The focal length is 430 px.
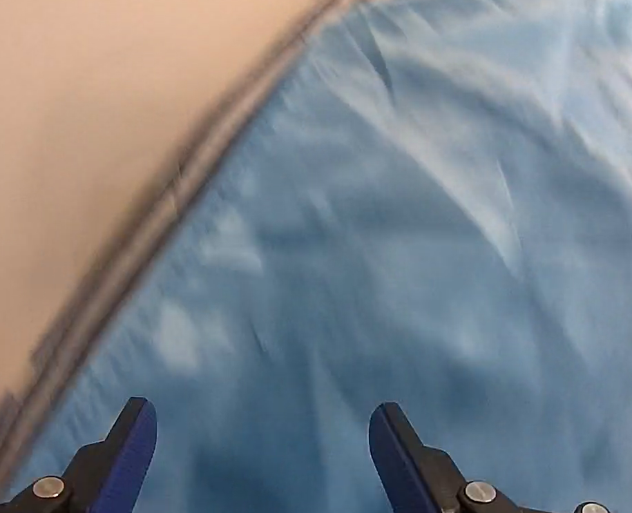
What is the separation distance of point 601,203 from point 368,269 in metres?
0.131

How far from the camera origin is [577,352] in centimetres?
15.5

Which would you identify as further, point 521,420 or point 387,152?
point 387,152

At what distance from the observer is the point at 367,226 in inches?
8.59

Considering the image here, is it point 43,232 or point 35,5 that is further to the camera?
point 43,232

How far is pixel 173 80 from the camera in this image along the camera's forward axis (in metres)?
0.275

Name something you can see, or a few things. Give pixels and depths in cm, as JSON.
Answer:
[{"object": "blue garment", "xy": [461, 298], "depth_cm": 19.1}]

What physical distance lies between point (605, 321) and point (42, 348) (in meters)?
0.351

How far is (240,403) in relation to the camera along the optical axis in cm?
19.1

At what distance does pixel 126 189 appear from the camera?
283mm

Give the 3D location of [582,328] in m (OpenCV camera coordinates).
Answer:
(0.120, 0.028, 0.160)

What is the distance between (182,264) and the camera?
22.4 cm

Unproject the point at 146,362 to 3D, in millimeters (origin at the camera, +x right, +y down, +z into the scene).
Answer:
(-87, 55, 203)

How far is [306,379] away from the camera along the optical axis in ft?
0.630

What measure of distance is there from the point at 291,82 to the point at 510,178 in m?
0.155

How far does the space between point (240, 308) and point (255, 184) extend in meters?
0.076

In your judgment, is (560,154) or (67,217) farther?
(67,217)

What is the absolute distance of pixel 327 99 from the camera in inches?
10.25
